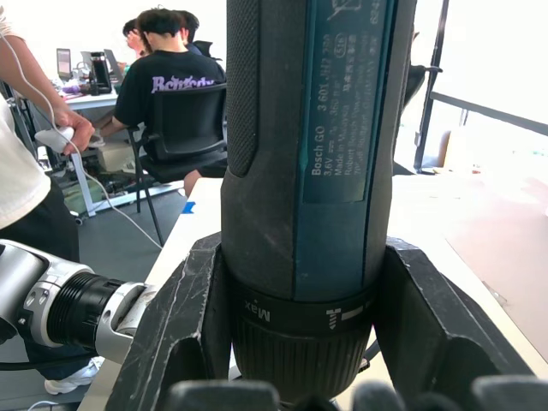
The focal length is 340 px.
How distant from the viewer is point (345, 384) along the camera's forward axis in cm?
8.4

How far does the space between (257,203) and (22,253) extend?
0.889 feet

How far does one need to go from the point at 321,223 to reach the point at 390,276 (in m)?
0.024

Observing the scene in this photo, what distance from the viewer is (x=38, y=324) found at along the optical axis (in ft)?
0.778

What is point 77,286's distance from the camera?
0.252 m

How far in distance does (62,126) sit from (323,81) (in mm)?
824

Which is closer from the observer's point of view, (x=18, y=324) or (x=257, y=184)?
(x=257, y=184)

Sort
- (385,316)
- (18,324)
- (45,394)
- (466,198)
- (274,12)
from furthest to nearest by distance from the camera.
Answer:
(45,394) > (466,198) > (18,324) > (385,316) > (274,12)

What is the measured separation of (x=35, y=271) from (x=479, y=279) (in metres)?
0.447

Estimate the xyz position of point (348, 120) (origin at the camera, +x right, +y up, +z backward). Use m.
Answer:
(0.013, 0.015, -0.059)

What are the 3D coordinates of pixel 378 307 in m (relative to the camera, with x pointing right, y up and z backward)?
(0.026, -0.026, -0.082)

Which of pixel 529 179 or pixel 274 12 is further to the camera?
pixel 529 179

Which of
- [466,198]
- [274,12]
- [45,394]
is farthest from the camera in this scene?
[45,394]

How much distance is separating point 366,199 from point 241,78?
0.107ft

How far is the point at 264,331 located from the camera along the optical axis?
0.245ft

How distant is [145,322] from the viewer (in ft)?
0.199

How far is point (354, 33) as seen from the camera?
0.182 feet

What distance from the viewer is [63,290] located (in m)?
0.248

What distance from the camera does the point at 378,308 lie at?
0.268ft

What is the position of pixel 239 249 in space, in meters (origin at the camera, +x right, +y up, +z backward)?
(-0.007, -0.010, -0.072)

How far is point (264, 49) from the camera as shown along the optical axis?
0.058m

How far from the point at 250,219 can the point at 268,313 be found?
0.021m

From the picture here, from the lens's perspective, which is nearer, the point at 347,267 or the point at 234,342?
the point at 347,267
